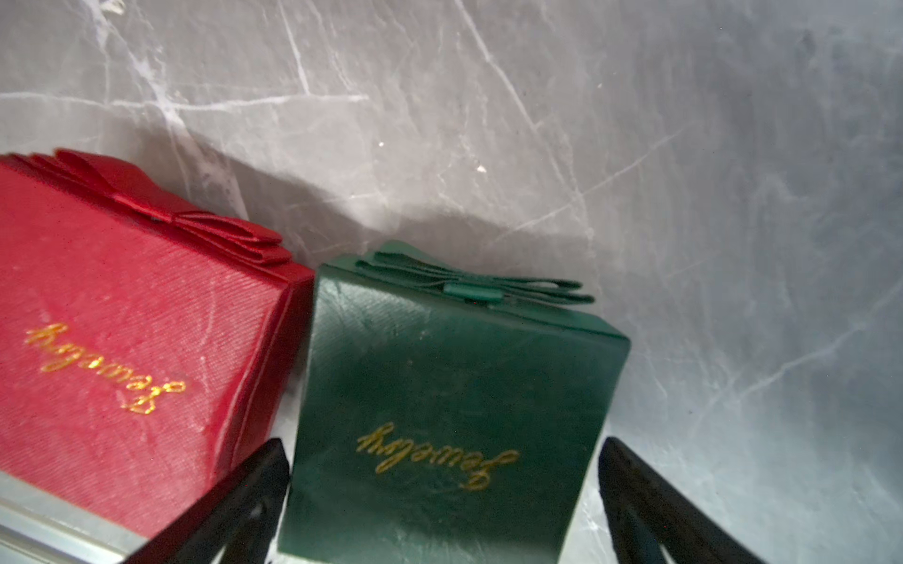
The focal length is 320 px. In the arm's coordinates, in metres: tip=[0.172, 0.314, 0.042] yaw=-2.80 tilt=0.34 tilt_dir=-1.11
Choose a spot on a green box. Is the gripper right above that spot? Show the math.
Green box: at (439, 391)
Spot straight below the gripper: (443, 455)
Gap right in the image ~ -0.001 m
Gap up in the image ~ 0.023 m
Image right, in the arm's axes = (cos(yaw), sin(yaw)) = (cos(-2.80), sin(-2.80)) = (-0.942, -0.335)
Image up, in the arm's axes = (-sin(yaw), cos(yaw)) = (0.335, -0.942)
Move = gap right * image right + gap up * image up = -0.001 * (-0.942, -0.335) + 0.023 * (0.335, -0.942) = (0.009, -0.021) m
Goal = tip + move = (0.172, 0.314) + (0.009, -0.021) = (0.181, 0.293) m
Distance to move = sqrt(0.009**2 + (-0.021)**2) = 0.023 m
Lined up (within 0.02 m)? 0.023 >= 0.02, so no
